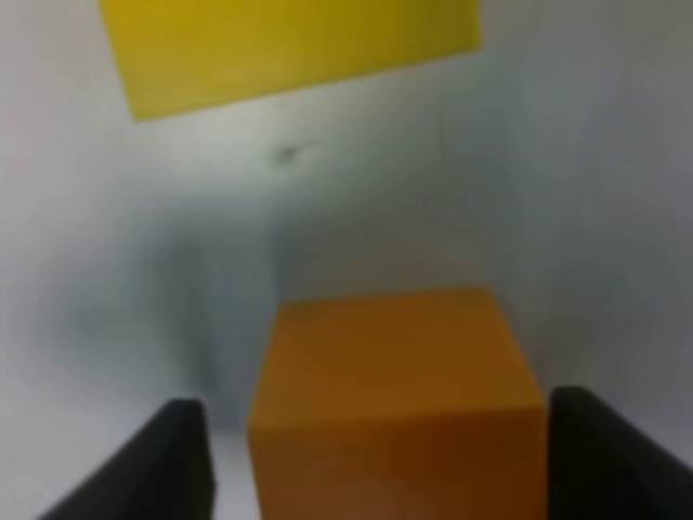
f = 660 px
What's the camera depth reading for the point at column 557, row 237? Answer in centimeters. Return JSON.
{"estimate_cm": 11.5}
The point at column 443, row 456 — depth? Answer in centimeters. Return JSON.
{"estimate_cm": 9.1}
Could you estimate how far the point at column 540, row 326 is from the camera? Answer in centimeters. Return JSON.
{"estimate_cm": 12.1}
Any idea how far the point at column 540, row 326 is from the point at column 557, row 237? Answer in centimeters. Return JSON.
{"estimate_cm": 1.7}
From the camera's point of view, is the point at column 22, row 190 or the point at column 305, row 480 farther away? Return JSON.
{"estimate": "point at column 22, row 190"}
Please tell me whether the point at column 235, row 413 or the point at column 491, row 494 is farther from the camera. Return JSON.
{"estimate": "point at column 235, row 413"}
